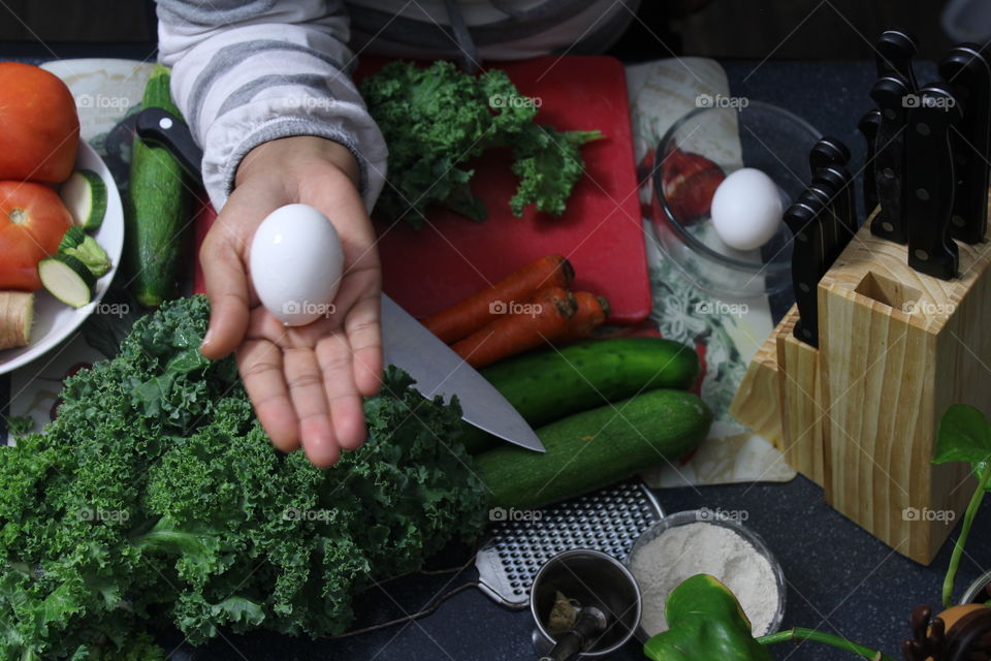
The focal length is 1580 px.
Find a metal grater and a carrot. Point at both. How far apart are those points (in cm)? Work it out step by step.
Metal grater: at (560, 535), depth ~ 96.4 cm
Carrot: at (500, 297), depth ~ 100.7 cm
Offset across the image ~ 15.0 cm
Depth offset = 100.7 - 96.4 = 4.3 cm
Straight-line distance = sqrt(offset across the image**2 + depth offset**2) = sqrt(15.0**2 + 4.3**2) = 15.6 cm
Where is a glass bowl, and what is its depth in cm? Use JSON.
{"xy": [729, 153], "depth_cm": 107.7}
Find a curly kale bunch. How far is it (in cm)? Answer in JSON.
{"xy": [460, 135], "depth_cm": 100.9}
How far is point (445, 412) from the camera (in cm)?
92.6
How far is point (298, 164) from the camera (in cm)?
91.7
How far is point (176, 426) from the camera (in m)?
0.905
